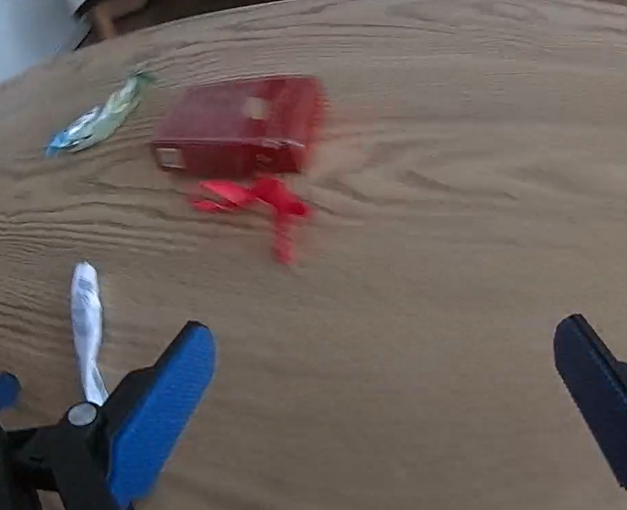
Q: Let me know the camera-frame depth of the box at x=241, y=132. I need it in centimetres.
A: Estimated at 20.9 centimetres.
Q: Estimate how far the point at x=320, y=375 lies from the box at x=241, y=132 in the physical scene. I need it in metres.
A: Approximately 0.126 metres.
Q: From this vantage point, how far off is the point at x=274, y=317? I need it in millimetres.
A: 184 millimetres.
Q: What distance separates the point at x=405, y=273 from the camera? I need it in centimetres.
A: The camera is 17.9 centimetres from the point at x=405, y=273.
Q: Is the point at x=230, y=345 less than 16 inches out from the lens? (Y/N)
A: Y
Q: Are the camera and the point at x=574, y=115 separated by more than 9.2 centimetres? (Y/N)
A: Y
